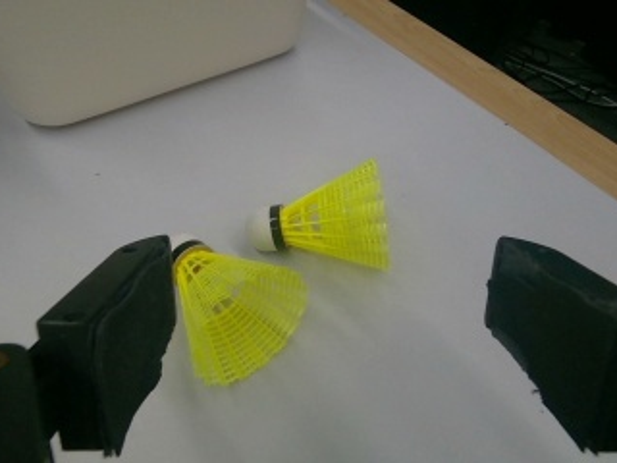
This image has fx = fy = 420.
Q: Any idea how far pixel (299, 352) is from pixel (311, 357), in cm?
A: 0.7
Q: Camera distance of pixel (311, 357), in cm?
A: 21.9
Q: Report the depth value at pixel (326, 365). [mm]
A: 218
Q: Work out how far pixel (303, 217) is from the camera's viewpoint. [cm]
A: 23.9
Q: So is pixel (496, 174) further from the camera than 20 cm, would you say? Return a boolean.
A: true
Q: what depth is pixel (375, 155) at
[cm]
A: 31.4
